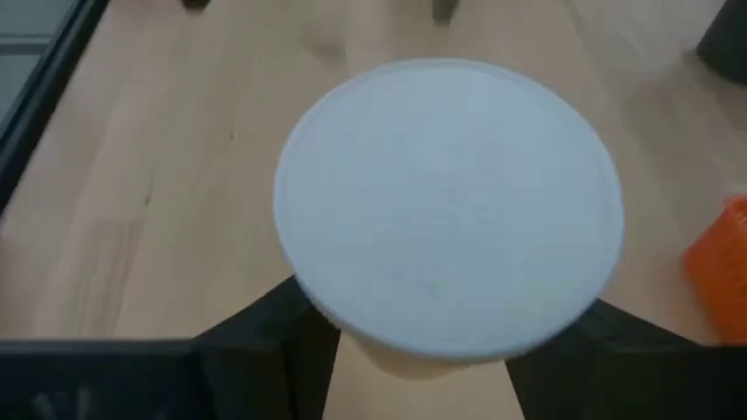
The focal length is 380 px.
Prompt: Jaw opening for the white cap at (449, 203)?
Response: Best guess: 4.5 cm.

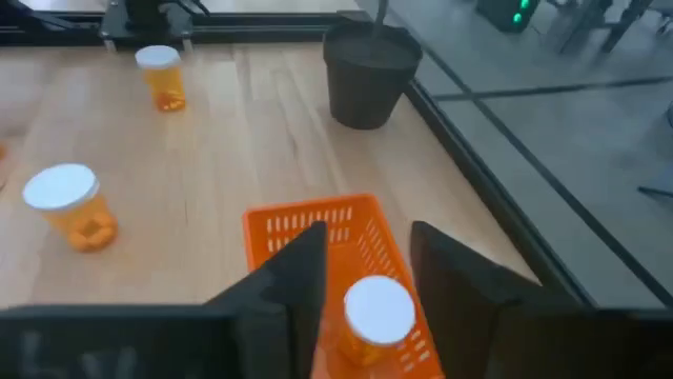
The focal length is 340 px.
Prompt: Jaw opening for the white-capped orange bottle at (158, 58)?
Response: Best guess: 4.0 cm.

